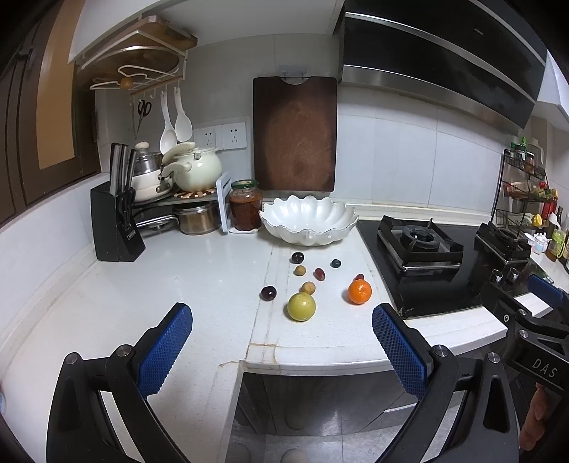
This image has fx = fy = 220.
> Perspective aside, which is smaller, the yellow-green fruit at (301, 307) or the wooden board at (295, 119)?
The yellow-green fruit
> Imagine the robot picked up the yellow-green fruit at (301, 307) and placed it at the white bowl at (309, 220). Would it have moved the object closer to the camera or farther from the camera?
Farther
> Against the wooden board at (295, 119), is the yellow-green fruit at (301, 307) farther from or nearer to the camera? Reply farther or closer.
Closer
> The wooden board at (295, 119) won't move. To reach it, does the yellow-green fruit at (301, 307) go up or down in the image?
Up
> Looking at the frame, which way is the wooden board at (295, 119) from the white bowl at (309, 220), up or down?
Up
